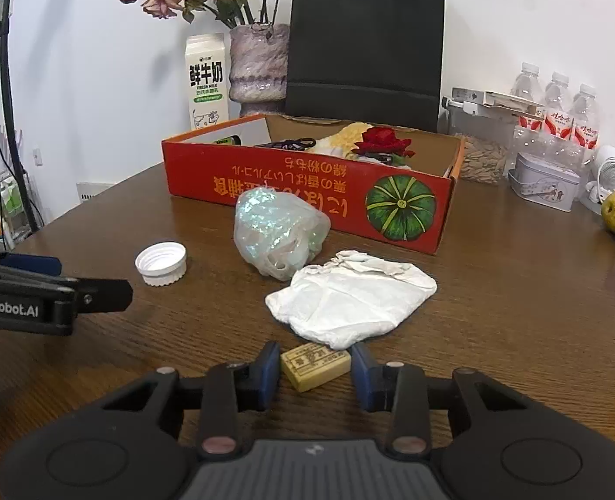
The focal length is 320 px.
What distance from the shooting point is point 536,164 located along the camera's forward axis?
38.0cm

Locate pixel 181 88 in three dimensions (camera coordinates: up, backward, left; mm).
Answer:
(403, -688, 312)

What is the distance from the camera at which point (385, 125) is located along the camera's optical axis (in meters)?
0.440

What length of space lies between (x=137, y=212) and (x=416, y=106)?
1.341ft

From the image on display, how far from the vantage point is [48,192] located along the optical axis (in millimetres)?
1155

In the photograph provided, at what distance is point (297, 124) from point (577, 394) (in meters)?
0.501

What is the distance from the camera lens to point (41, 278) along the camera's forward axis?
0.355 feet

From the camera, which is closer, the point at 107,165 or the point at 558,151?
the point at 558,151

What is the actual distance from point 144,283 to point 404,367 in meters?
0.206

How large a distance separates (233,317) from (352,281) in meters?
0.077

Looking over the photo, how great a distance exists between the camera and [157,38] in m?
0.635

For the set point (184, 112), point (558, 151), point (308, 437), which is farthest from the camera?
point (184, 112)

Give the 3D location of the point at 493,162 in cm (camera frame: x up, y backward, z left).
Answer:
(14.0, -42.9, -28.5)

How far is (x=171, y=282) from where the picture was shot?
0.225m

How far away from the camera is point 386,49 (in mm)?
410

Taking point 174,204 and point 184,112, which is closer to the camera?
point 174,204

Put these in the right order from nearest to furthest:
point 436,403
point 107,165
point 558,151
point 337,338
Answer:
point 436,403
point 337,338
point 558,151
point 107,165

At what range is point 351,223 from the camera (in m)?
0.282

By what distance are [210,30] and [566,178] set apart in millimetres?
756

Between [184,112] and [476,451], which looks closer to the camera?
[476,451]

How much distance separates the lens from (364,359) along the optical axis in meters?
0.116

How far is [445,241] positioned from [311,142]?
0.624 feet

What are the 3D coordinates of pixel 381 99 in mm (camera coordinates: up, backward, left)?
(233, -452, -111)
